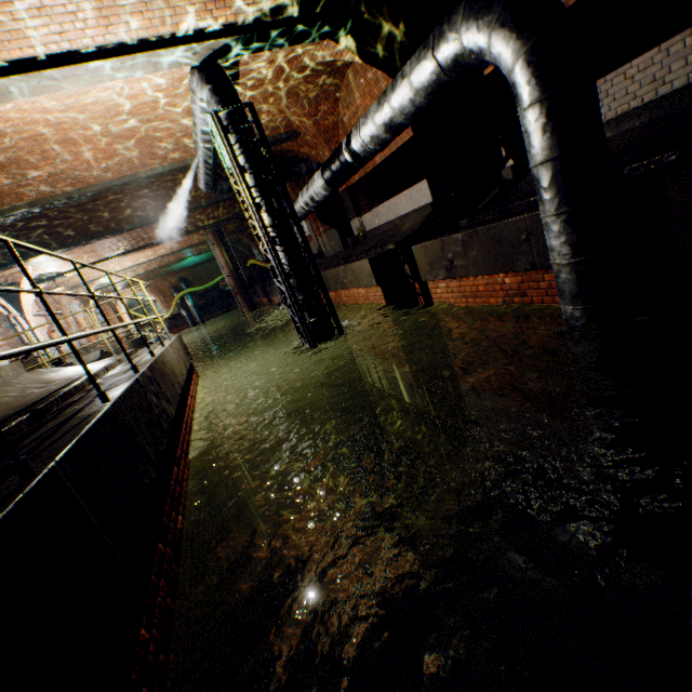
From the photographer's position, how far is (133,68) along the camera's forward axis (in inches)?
222

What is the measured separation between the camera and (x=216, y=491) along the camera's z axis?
480 centimetres

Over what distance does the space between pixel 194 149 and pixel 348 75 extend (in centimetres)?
481

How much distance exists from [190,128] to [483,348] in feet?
30.0

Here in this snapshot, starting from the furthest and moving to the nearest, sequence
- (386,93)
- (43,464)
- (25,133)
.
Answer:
(25,133) > (386,93) > (43,464)

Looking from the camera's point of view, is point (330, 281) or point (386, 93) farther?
point (330, 281)

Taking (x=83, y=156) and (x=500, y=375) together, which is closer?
(x=500, y=375)

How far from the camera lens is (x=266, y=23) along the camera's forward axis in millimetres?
6000

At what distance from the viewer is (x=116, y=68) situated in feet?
18.0

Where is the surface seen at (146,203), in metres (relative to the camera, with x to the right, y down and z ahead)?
(-7.61, -5.42, 13.20)

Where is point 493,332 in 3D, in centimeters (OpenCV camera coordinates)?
(239, -22, 560)

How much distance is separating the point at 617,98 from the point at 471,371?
4492 millimetres

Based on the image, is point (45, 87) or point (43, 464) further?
point (45, 87)

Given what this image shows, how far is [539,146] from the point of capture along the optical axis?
10.7 feet

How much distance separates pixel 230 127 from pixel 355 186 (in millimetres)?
6362

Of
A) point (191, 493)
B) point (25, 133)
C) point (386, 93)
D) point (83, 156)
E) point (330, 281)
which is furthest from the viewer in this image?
point (330, 281)

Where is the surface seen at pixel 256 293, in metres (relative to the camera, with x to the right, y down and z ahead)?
(-7.54, -4.43, 29.25)

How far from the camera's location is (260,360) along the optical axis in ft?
89.3

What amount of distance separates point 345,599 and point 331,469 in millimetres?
4174

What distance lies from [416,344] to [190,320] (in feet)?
106

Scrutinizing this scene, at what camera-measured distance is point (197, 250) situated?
2788 centimetres

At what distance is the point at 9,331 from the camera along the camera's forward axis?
16359mm

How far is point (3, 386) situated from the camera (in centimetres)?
484
